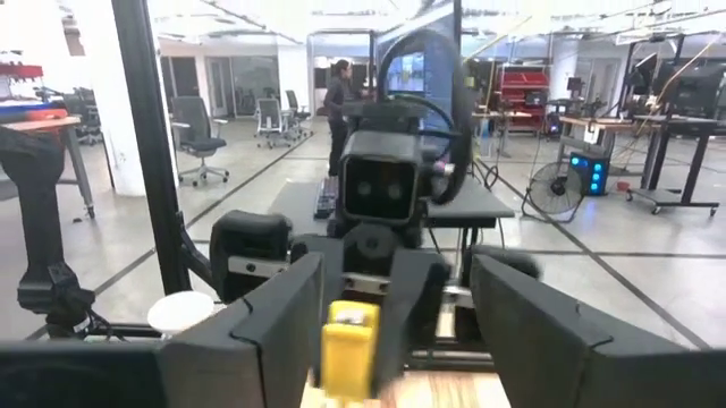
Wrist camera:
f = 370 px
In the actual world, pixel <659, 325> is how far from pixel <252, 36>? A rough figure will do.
554 centimeters.
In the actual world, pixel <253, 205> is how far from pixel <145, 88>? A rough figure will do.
365 centimeters.
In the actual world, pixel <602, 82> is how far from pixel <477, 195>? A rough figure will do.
497 centimeters.
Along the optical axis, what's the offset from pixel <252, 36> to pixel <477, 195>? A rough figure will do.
-401 centimeters.
